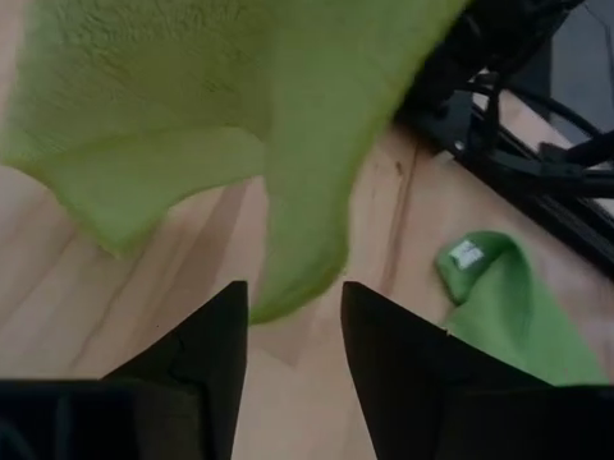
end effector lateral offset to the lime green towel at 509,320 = 7in right.
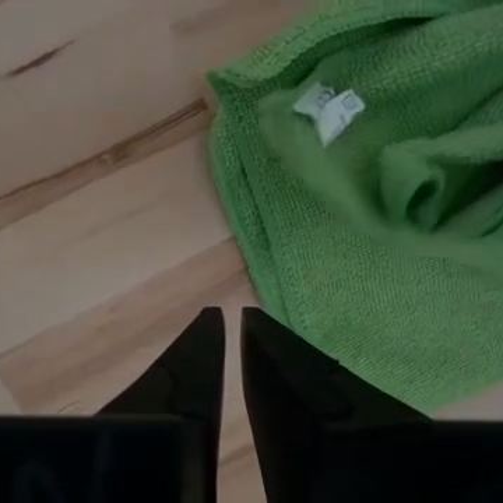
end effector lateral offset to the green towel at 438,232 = 4in right.
